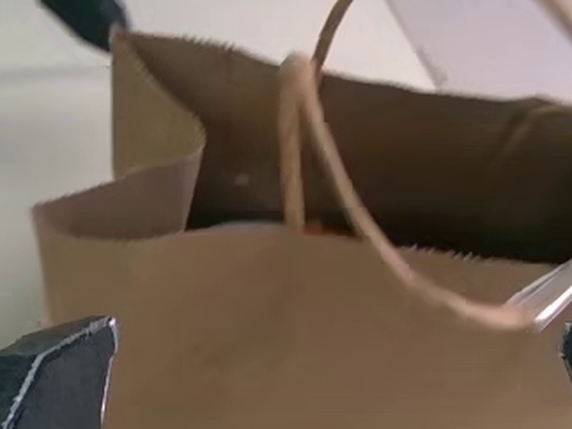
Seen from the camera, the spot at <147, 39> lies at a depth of 20 cm.
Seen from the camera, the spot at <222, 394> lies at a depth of 22 cm.
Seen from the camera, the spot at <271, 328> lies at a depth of 20 cm.
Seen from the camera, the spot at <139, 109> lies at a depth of 21 cm.
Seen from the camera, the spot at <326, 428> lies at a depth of 24 cm.
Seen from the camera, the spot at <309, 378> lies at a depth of 22 cm.
